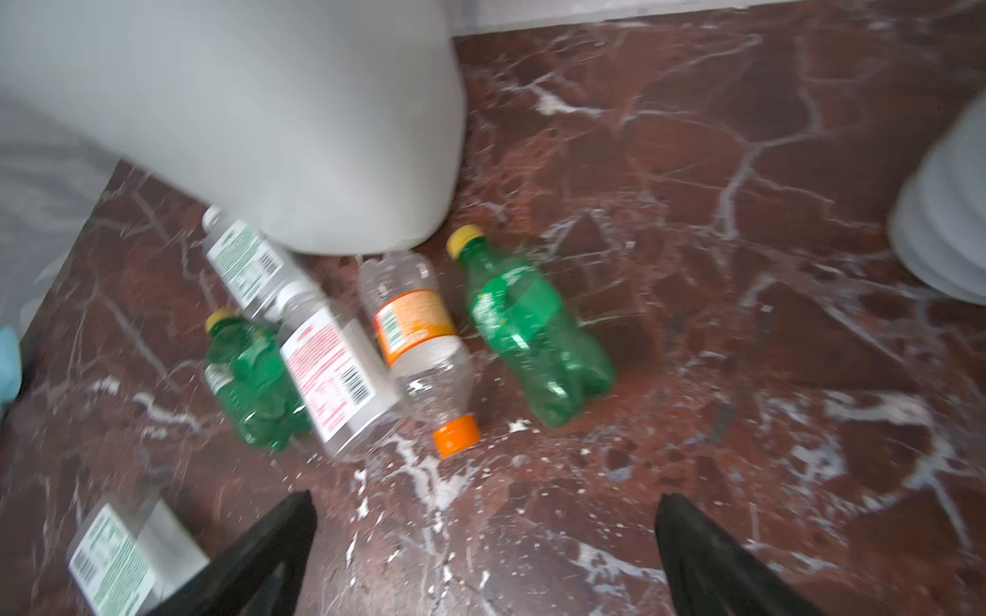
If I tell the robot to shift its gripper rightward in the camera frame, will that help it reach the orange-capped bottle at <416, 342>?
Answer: no
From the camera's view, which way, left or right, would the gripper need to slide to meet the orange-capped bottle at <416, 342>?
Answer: left
